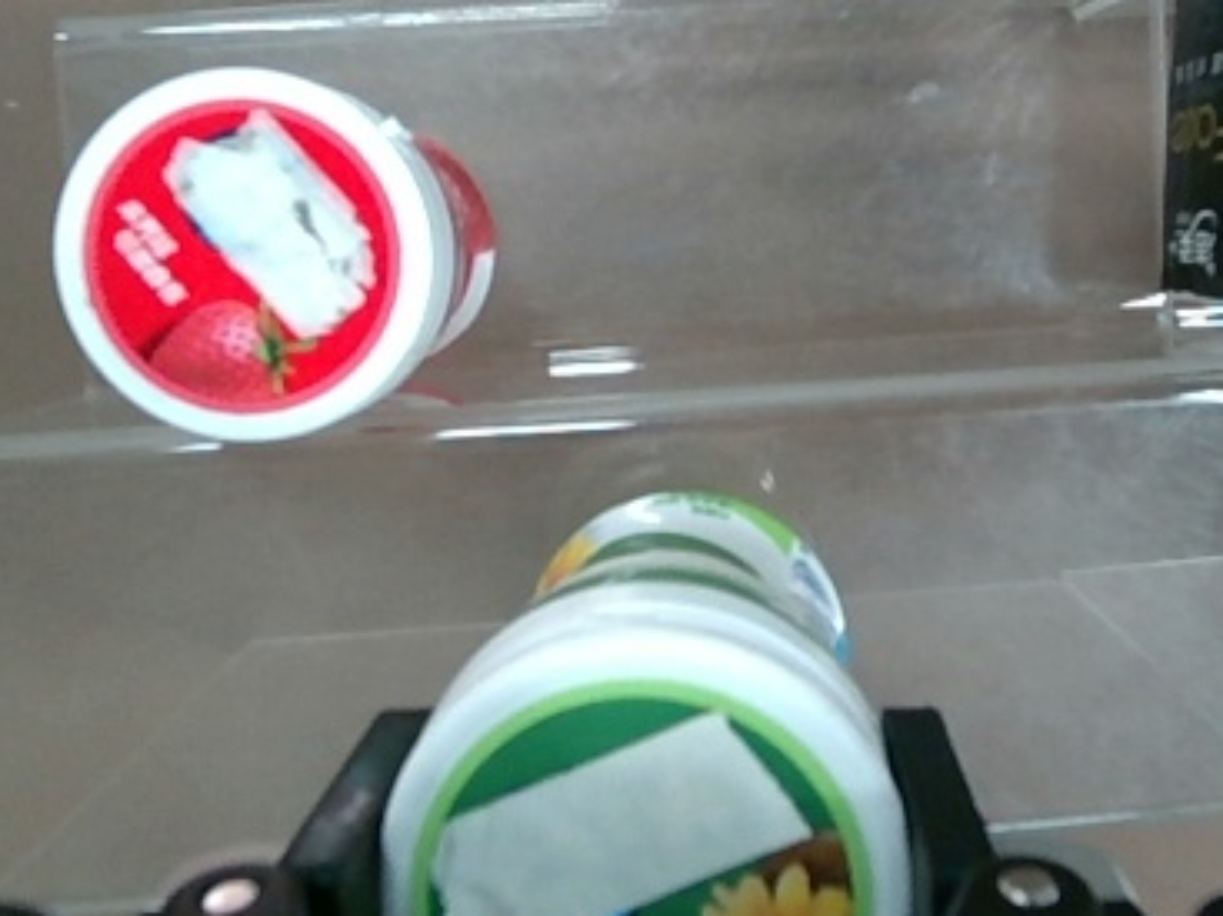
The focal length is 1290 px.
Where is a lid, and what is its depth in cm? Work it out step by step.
Location: (251, 221)
Edge pixels: (54, 254), (454, 254)
Apparent span = 454 − 54 = 400 px
Actual span ≈ 5.6 cm
Depth = focal length × actual span / apparent span = 1290 × 5.6 / 400 = 18.1 cm
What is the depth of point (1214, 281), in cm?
24.1
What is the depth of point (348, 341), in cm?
18.6
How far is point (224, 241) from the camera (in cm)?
18.3
